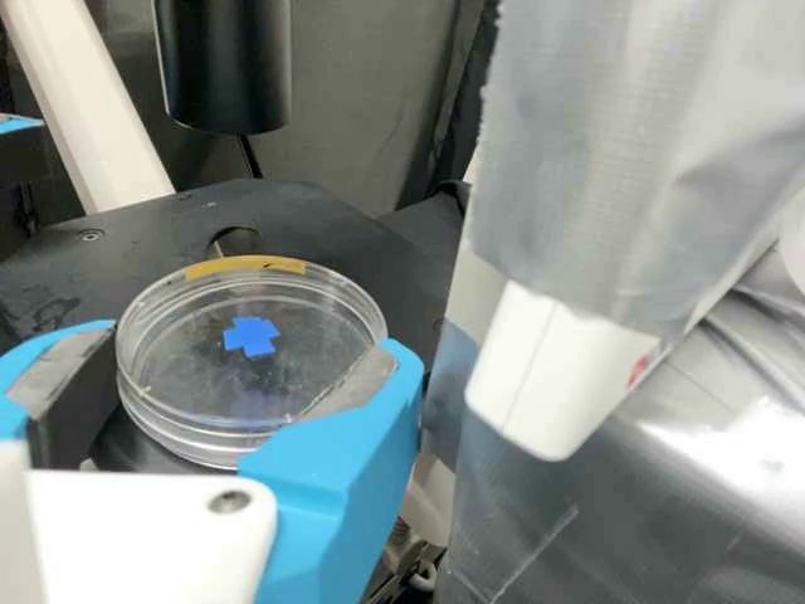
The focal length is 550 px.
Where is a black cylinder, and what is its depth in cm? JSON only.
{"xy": [224, 49], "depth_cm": 18.5}
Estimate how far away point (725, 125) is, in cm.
7.0
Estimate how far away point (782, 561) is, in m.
0.087
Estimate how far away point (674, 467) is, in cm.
9.6
